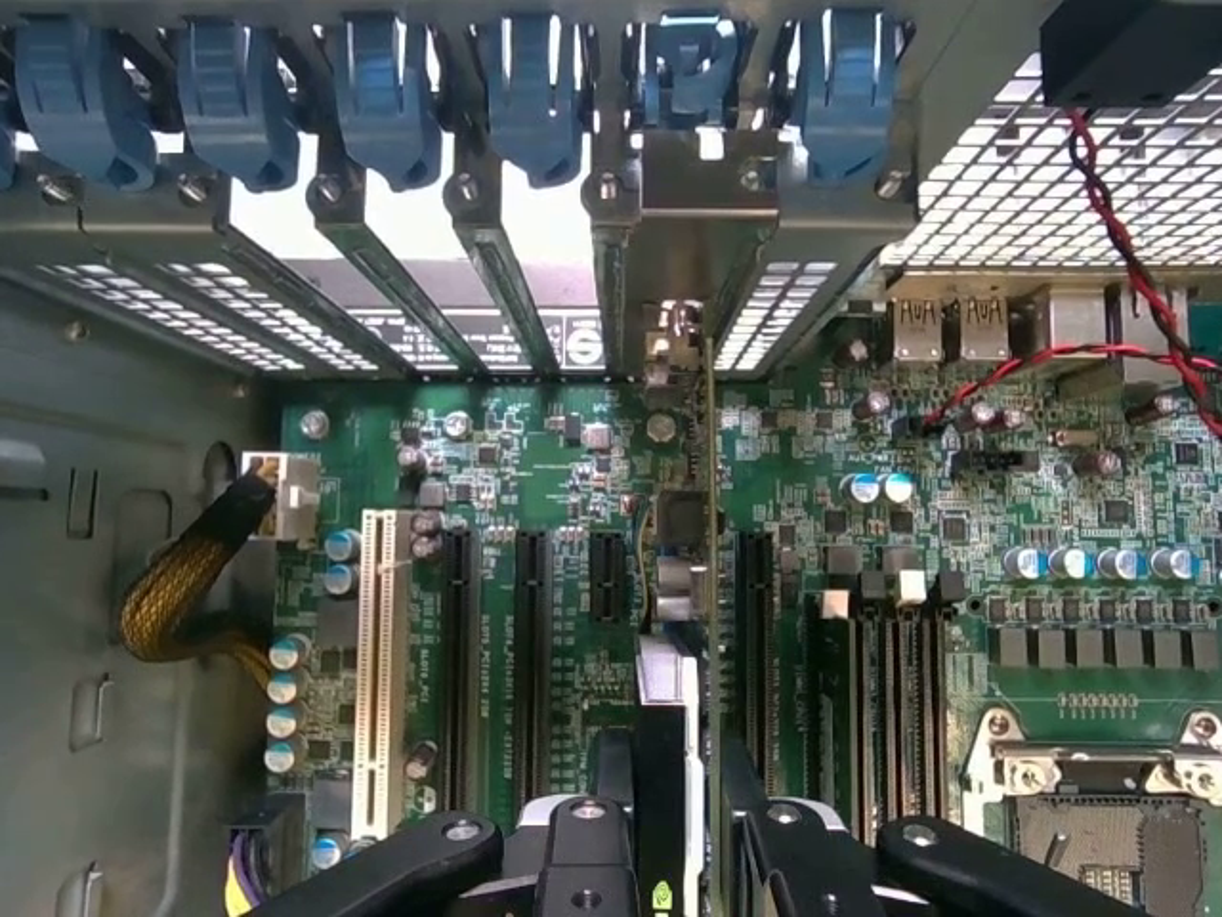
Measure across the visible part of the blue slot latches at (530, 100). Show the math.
Actual size ≈ 1.2 cm
Opposite edges: (488, 104), (580, 97)
Apparent size = √((580 − 488)² + (104 − 97)²) = 92 px
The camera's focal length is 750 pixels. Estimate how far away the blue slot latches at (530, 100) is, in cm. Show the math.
Depth = focal length × actual size / apparent size = 750 × 1.2 / 92 = 9.8 cm
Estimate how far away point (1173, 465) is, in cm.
21.2
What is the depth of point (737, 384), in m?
0.217
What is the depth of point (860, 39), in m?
0.092
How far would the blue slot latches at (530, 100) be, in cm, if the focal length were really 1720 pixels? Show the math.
Depth = focal length × actual size / apparent size = 1720 × 1.2 / 92 = 22.4 cm
